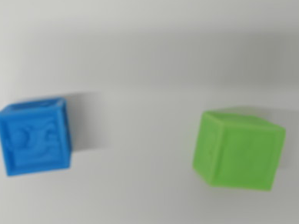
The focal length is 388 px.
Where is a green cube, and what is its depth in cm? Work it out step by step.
Location: (236, 149)
Endpoints: (195, 144), (280, 159)
Apparent size = √((280 − 195)² + (159 − 144)²) = 86 px
Physical size ≈ 7.5 cm
Depth = focal length × physical size / apparent size = 388 × 7.5 / 86 = 33.8 cm
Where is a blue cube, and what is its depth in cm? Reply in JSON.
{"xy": [34, 135], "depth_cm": 32.3}
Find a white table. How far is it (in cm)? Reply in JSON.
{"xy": [89, 39], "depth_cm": 34.9}
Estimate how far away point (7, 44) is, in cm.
34.8
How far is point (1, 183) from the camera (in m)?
0.383
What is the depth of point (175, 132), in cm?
37.3
